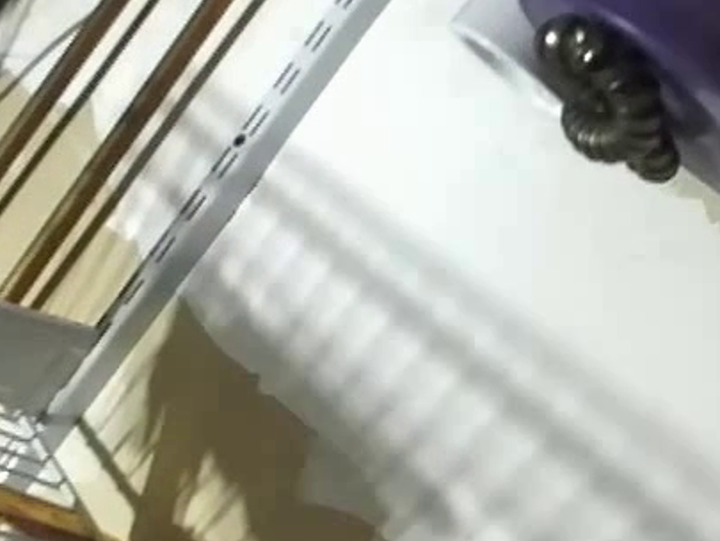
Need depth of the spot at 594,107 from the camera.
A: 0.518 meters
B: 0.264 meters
B
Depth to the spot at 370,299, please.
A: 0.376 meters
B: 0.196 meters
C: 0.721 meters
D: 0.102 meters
C
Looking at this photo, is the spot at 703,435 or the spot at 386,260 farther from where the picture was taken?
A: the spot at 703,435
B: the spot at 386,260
B
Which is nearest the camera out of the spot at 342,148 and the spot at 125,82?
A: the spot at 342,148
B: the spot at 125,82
A
